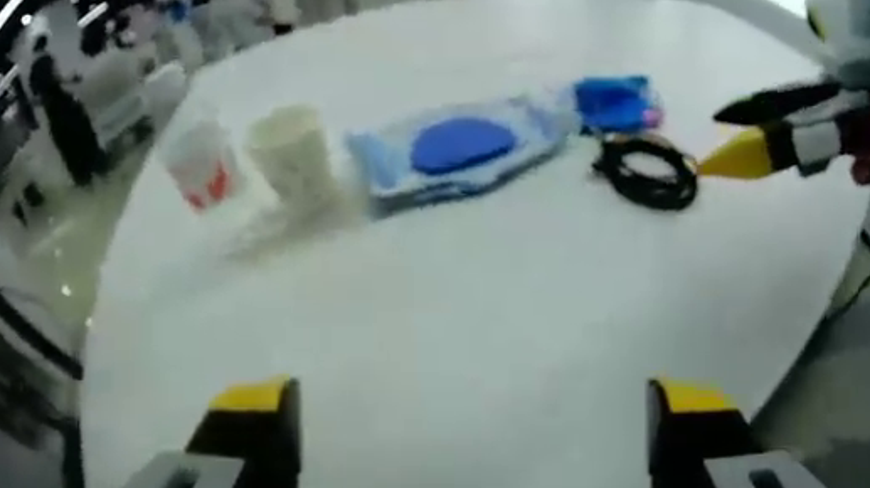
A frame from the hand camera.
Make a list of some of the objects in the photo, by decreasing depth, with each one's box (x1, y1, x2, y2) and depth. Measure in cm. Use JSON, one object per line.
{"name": "blue wet wipes pack", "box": [347, 86, 579, 210], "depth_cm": 33.6}
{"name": "coiled black cable", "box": [592, 138, 698, 210], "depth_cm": 29.5}
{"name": "beige paper cup", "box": [246, 106, 337, 217], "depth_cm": 24.3}

